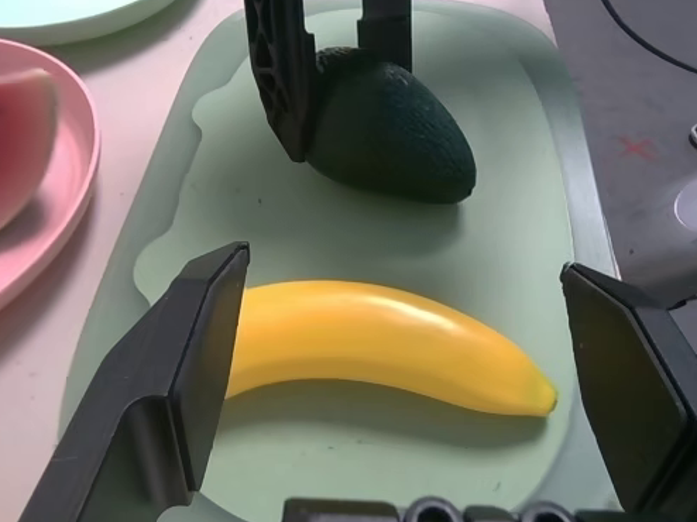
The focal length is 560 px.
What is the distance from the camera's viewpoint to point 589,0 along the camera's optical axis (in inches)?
69.08

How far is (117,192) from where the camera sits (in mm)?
262

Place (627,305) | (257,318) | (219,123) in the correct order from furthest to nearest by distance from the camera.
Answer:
1. (219,123)
2. (257,318)
3. (627,305)

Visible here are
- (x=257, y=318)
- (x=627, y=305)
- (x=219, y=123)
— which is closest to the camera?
(x=627, y=305)

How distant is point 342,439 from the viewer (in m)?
0.188

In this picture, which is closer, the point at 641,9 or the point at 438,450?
the point at 438,450

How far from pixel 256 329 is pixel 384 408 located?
5.3 centimetres

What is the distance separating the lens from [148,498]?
3.43 inches

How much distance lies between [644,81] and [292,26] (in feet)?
5.297

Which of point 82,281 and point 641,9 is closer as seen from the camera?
point 82,281

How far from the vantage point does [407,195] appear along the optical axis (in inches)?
9.66

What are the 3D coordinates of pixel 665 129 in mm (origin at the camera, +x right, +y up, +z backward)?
(827, 345, -1418)

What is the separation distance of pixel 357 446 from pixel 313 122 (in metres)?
0.132

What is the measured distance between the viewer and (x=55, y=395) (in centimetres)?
20.7

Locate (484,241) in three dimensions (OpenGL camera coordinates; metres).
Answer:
(0.059, 0.008, -0.241)

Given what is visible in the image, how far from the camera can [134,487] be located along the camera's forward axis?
81 millimetres

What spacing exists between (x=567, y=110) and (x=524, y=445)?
0.184 metres

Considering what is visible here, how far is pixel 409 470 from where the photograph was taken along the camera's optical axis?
7.17 inches

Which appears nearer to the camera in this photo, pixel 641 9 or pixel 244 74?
pixel 244 74

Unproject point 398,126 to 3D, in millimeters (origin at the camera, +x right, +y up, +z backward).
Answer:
(20, 54, -222)

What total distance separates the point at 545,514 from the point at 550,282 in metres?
0.179

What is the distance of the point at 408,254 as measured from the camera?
0.239 metres
